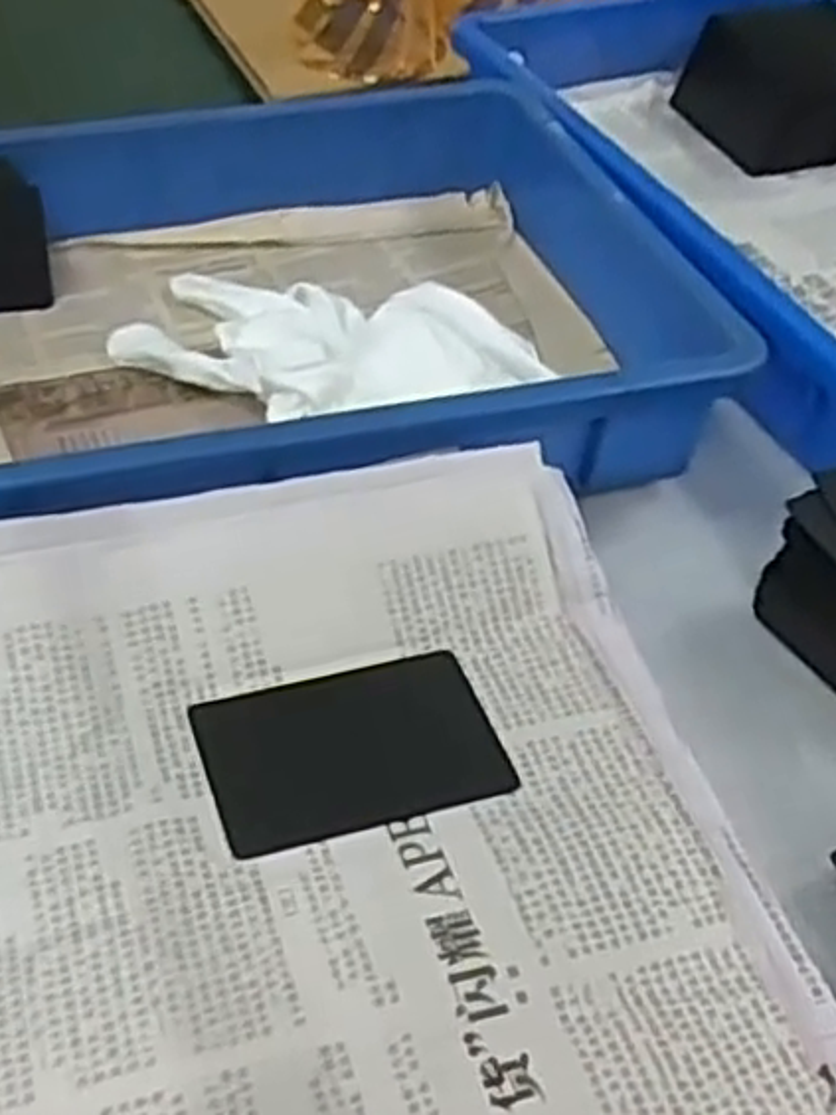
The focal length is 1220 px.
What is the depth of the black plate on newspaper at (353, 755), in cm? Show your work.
Opposite edges: (209, 790), (489, 720)
Real size ≈ 8.4 cm
Size in the image = √((489 - 209)² + (790 - 720)²) = 289 px
Depth = focal length · real size / size in the image = 1220 · 8.4 / 289 = 35.5 cm
